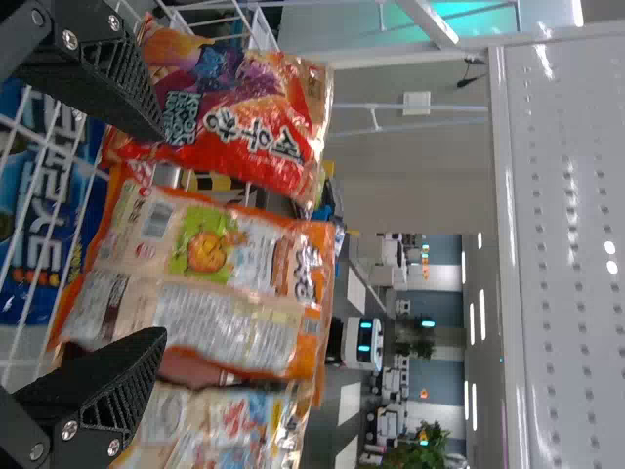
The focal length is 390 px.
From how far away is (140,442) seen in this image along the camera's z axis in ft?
0.906

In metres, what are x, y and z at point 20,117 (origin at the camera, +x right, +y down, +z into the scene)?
(-0.269, -0.104, 0.347)

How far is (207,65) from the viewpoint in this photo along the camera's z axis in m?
0.365

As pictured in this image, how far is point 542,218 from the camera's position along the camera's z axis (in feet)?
1.069

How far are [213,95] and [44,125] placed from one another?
0.519 feet

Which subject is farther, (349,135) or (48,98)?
(349,135)

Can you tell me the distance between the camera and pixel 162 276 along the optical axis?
0.304 m

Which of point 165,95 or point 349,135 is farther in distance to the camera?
point 349,135

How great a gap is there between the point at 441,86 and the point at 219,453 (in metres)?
1.801

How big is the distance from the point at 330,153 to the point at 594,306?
1563 mm

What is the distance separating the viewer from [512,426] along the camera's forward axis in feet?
0.943

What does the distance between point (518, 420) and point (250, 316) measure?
0.726 feet

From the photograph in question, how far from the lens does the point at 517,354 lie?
0.301 metres

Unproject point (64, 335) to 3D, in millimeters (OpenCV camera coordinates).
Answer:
(-192, 79, 291)

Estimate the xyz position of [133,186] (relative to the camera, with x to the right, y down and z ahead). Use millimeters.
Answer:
(-153, -38, 318)

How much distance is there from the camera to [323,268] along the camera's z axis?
369 millimetres

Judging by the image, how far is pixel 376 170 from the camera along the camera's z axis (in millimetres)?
1718

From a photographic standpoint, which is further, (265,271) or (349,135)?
(349,135)

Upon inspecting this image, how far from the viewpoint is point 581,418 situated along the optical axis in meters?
0.280

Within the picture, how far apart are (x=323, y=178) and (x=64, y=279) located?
1326 mm

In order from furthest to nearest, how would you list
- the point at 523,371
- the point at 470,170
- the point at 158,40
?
1. the point at 470,170
2. the point at 158,40
3. the point at 523,371

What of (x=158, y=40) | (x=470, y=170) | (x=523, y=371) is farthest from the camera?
(x=470, y=170)

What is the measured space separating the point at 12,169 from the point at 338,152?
4.992 ft
